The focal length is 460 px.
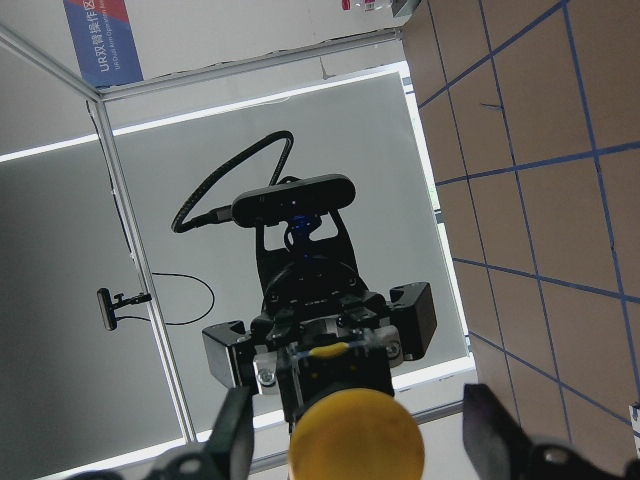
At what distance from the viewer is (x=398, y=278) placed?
2601 mm

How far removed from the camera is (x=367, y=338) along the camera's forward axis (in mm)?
186

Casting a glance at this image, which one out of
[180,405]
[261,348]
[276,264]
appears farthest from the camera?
[180,405]

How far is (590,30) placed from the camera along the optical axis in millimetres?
671

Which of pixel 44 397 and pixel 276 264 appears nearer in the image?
pixel 276 264

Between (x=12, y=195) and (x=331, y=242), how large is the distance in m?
2.584

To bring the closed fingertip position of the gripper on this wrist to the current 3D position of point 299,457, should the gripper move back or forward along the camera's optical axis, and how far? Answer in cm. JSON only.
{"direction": "back", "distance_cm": 3.0}

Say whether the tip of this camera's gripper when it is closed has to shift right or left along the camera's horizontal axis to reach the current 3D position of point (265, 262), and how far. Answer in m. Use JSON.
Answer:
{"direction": "left", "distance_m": 0.053}

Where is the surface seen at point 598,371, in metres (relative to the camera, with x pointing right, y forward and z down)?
(0.520, 0.869, 0.244)

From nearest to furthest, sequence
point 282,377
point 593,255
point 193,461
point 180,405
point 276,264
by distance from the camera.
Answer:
point 193,461 → point 282,377 → point 276,264 → point 593,255 → point 180,405

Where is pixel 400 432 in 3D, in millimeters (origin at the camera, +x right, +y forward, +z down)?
(22, 129, 53)

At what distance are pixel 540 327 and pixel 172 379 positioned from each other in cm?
98.3

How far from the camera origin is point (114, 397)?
2464 mm

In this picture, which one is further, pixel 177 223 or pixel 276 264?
pixel 276 264

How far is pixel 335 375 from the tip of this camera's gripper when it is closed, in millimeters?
13

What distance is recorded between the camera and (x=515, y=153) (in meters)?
0.954

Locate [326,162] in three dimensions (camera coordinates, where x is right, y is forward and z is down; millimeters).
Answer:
(29, 2527, -431)

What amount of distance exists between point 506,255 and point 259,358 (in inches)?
39.41

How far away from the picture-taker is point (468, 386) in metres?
0.144

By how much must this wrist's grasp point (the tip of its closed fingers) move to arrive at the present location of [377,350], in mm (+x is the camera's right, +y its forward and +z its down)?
(8, 10, -18)

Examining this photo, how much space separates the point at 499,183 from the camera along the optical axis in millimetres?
1045

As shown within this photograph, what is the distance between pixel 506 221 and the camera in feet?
3.470

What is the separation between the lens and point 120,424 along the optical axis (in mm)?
2477

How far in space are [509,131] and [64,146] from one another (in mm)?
2219

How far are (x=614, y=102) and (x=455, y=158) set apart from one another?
569mm

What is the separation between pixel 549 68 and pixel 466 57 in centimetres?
28.8
